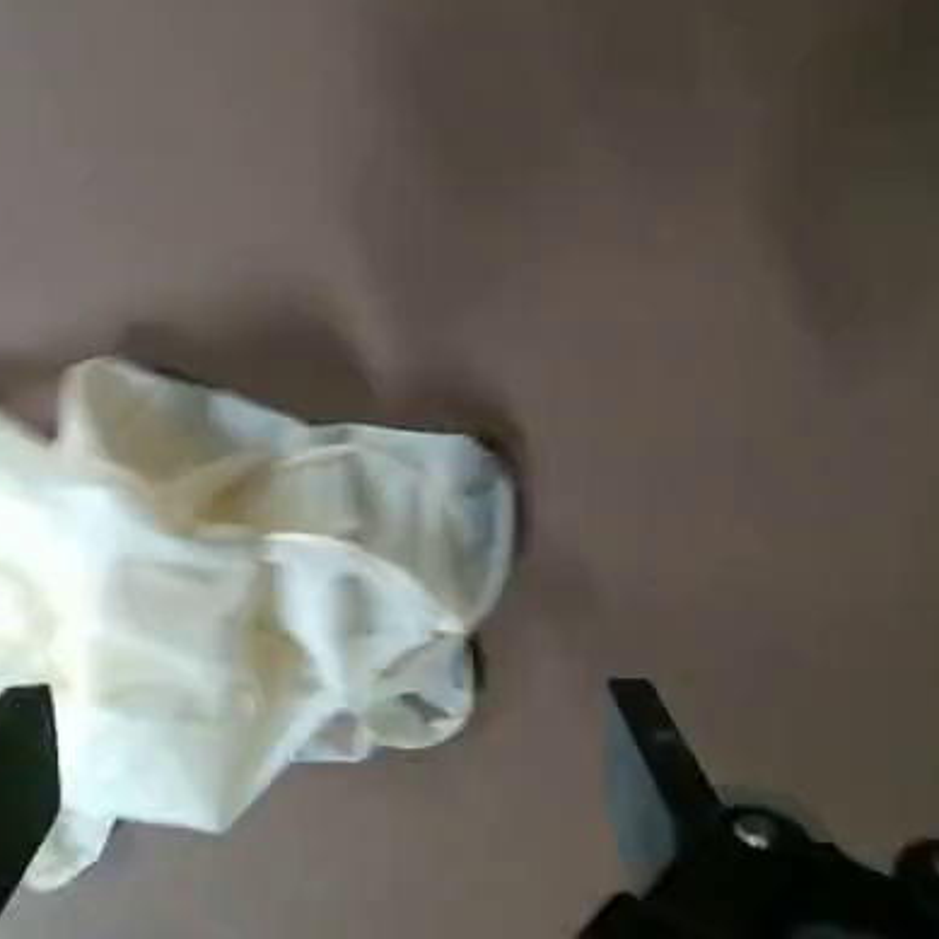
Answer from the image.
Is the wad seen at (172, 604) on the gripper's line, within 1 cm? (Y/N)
N
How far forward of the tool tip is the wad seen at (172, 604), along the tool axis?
1.4 in.
